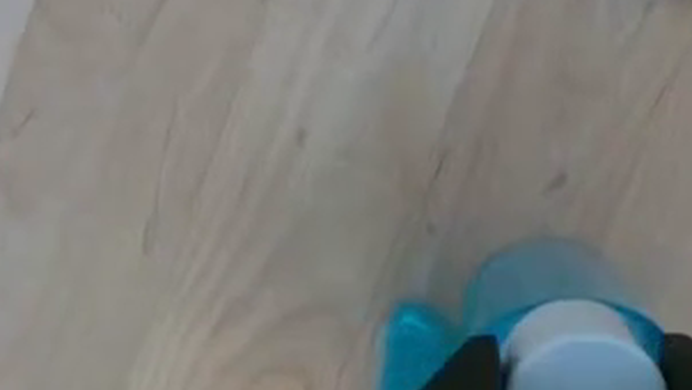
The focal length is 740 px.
depth of the spot at pixel (365, 21)
In metres, please. No need to be exact.
0.17 m
Please report the distance between the lens and the spot at pixel (191, 76). In metres, please. No need to be exact.
0.18 m
How far does the spot at pixel (51, 14) lie from the point of view of this shot? In metres, please. No need to be exact.
0.18 m
depth from camera for the spot at pixel (303, 267)
In metres, please. No need to be exact.
0.18 m
What depth would a depth sensor at the camera report for the spot at pixel (246, 287)? In metres, please. No need to be exact.
0.18 m
What distance separates the spot at pixel (301, 8) from the spot at pixel (303, 267)? In metres, please. No need to be exact.
0.06 m
Please tell me the depth of the spot at pixel (99, 184) as seen from the camera. In metres, please. No need to be exact.
0.18 m
